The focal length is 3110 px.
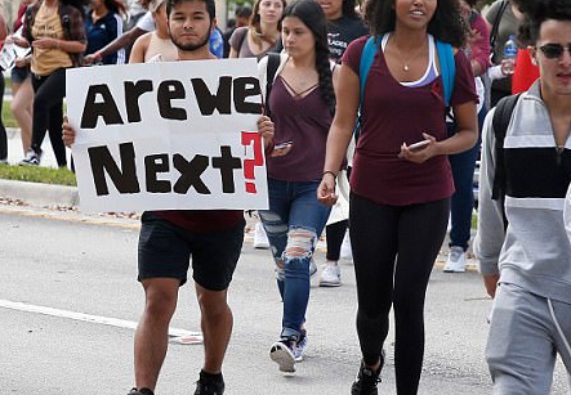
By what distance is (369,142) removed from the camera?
40.9 ft

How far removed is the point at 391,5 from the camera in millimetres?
12604

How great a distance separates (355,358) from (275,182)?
0.97 meters

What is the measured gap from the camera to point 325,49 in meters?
15.9

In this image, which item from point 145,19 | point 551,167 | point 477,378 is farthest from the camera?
point 145,19

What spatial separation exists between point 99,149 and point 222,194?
60 centimetres

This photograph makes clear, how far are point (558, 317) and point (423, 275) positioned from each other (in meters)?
2.96

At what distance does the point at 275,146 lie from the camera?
1535cm

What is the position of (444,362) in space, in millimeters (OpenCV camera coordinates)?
(790, 822, 15492)

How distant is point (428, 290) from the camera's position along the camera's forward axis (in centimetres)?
1962

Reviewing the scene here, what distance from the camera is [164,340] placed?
1239 centimetres

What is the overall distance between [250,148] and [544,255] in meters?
3.63

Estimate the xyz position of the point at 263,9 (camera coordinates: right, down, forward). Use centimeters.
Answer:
(-15, -125, 2055)

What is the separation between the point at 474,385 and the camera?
1448cm

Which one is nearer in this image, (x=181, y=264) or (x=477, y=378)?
(x=181, y=264)

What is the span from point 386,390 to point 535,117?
15.8 feet

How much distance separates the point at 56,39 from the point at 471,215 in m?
9.27

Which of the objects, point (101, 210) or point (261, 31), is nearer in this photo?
point (101, 210)

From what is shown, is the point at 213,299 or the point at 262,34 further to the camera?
the point at 262,34

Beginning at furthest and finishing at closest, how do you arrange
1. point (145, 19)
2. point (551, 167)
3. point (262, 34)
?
point (145, 19)
point (262, 34)
point (551, 167)

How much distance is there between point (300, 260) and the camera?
14956mm

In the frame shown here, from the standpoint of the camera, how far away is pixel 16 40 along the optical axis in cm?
3124

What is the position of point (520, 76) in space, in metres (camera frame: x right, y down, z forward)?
(1.45, -0.75, 19.23)
